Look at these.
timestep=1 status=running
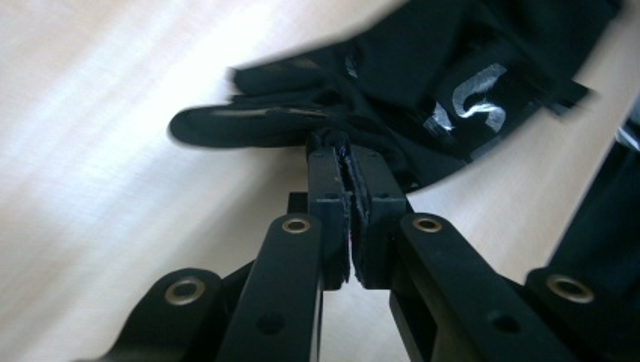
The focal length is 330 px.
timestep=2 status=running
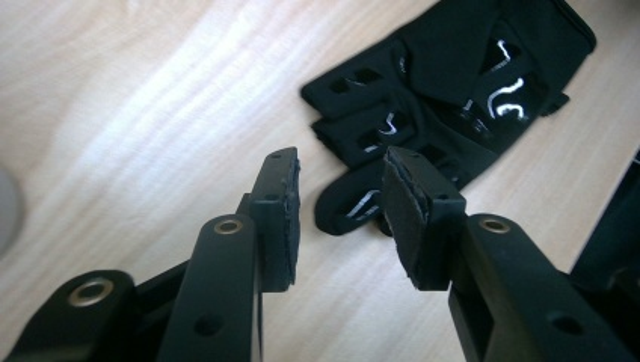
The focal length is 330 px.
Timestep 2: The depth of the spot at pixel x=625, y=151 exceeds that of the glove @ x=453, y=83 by 33 millimetres.
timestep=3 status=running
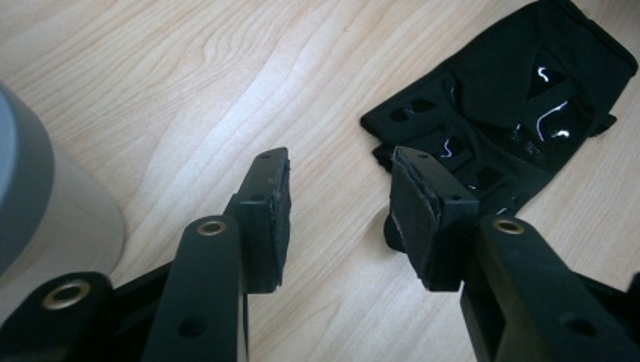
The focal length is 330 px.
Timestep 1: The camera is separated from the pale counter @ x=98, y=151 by 142 millimetres.
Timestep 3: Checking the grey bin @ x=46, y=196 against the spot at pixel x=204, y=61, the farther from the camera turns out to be the spot at pixel x=204, y=61.
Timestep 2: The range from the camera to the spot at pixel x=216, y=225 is 76 millimetres.
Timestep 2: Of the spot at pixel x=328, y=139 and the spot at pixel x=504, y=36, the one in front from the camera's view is the spot at pixel x=328, y=139.
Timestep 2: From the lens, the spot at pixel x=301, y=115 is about 176 millimetres away.
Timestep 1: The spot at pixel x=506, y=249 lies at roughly 166 millimetres from the camera.
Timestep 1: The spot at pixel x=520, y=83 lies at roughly 144 millimetres from the camera.
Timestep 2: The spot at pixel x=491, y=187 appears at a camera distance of 188 millimetres.
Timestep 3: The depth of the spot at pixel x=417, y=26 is 232 millimetres.
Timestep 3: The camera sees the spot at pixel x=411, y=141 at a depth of 179 millimetres.
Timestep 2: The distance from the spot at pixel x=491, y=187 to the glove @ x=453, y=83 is 63 millimetres.
